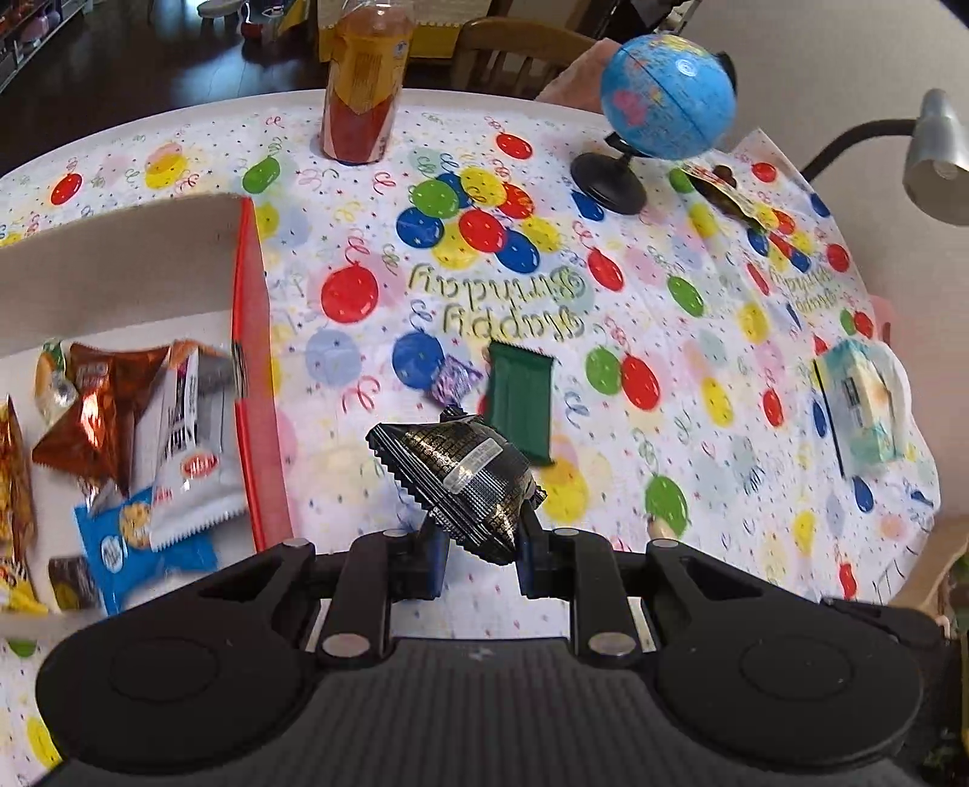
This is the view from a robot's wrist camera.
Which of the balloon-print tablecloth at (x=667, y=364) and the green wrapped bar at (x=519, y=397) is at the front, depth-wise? the green wrapped bar
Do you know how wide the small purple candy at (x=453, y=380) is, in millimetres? 26 millimetres
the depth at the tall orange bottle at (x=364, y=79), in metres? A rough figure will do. 0.29 metres
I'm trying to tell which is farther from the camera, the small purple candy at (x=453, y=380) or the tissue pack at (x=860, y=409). the tissue pack
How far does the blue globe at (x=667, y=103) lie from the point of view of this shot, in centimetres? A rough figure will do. 31 centimetres
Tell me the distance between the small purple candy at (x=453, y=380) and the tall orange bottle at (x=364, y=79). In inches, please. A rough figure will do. 10 inches
